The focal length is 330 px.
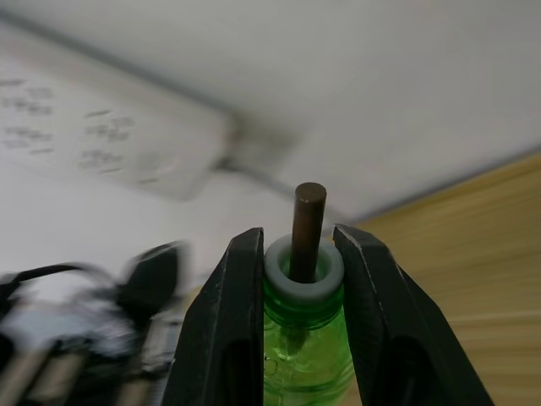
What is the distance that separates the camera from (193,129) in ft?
0.67

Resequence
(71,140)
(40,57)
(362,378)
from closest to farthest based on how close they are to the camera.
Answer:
(362,378), (40,57), (71,140)

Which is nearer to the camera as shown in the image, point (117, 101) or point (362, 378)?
point (362, 378)

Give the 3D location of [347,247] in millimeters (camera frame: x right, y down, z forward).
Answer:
(20, 11, 84)

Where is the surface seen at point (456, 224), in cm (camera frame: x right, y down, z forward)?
(14.7, 1.7, 25.9)

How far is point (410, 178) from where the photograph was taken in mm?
276

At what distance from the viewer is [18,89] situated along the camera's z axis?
178mm

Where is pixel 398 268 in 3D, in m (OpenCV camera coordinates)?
(0.028, 0.014, 0.072)

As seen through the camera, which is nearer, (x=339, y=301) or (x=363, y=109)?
(x=339, y=301)

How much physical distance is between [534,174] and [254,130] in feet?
0.64

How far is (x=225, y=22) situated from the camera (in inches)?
6.44

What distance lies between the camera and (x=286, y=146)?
0.25 m

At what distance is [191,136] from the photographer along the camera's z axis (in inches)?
8.27

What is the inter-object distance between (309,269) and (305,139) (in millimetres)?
170

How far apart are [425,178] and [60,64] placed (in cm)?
26.3

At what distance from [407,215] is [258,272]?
0.26m

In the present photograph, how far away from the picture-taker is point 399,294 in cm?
6.6

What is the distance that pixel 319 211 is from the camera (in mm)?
76

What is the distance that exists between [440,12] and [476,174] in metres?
0.15

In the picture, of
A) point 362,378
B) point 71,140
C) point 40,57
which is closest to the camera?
point 362,378

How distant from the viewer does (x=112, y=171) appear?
0.777 ft

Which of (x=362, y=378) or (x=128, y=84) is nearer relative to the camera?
(x=362, y=378)

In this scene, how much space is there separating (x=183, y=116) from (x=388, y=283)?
0.17m
